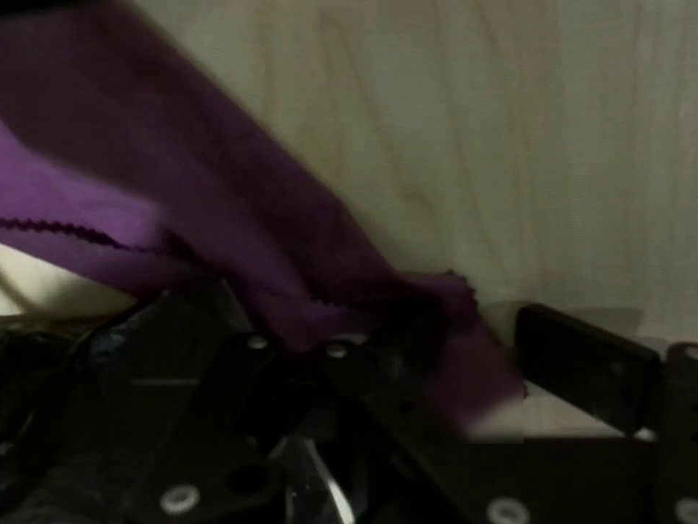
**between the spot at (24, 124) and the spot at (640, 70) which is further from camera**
The spot at (24, 124)

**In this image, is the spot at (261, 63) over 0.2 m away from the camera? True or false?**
False

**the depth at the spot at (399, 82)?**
0.133 m

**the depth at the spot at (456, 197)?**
0.142 m

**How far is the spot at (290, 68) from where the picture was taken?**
0.137 m

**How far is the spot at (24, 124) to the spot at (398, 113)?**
0.099 m

